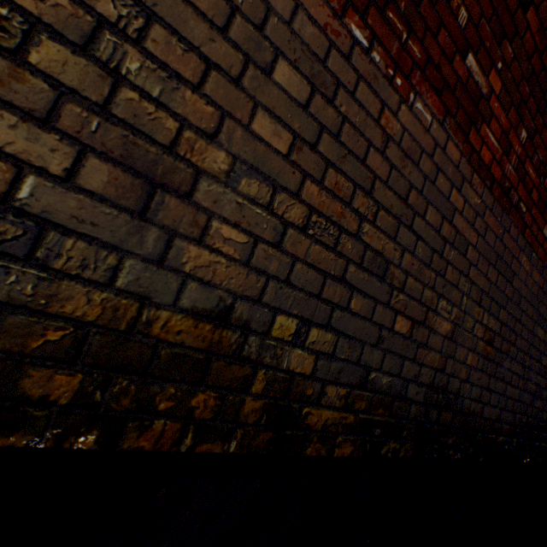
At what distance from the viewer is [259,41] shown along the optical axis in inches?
31.8

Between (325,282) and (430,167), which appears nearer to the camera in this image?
(325,282)

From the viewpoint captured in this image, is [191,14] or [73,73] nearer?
[73,73]

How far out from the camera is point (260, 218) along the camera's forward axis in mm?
844

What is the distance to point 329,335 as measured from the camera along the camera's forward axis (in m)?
1.03

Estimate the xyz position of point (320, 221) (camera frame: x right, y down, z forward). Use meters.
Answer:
(0.17, -0.18, 0.97)

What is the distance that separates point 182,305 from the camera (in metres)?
0.73

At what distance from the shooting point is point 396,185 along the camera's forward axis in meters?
1.18

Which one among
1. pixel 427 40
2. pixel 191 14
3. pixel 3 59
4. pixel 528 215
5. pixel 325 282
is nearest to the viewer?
pixel 3 59

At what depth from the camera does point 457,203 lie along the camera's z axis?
1.46 meters

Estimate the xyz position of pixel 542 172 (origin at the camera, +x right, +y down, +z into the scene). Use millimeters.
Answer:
(1981, -746, 2016)

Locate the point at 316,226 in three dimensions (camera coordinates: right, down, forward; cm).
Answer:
(15, -16, 96)

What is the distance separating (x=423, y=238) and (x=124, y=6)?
1.35 meters

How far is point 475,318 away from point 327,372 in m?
1.21

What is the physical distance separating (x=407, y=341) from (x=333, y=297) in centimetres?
54

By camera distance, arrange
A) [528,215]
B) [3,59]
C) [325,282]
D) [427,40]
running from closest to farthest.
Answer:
[3,59] < [325,282] < [427,40] < [528,215]

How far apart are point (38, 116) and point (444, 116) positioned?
5.20ft

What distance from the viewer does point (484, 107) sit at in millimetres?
1514

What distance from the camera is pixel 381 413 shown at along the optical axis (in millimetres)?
1224

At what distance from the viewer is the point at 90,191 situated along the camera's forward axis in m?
0.61

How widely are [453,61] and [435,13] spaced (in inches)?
9.0

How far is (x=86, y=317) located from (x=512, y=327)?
257 centimetres

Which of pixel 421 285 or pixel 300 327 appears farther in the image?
pixel 421 285
